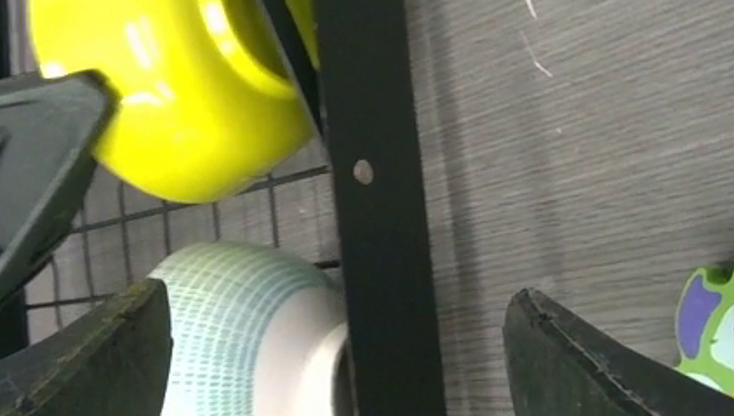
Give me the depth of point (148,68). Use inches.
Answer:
8.5
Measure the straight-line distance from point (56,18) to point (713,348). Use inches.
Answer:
8.2
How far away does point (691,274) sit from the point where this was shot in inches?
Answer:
9.0
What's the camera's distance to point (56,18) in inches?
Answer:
8.6
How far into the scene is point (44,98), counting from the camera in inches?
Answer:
8.6
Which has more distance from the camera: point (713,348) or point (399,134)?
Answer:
point (399,134)
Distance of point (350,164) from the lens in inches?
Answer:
8.8
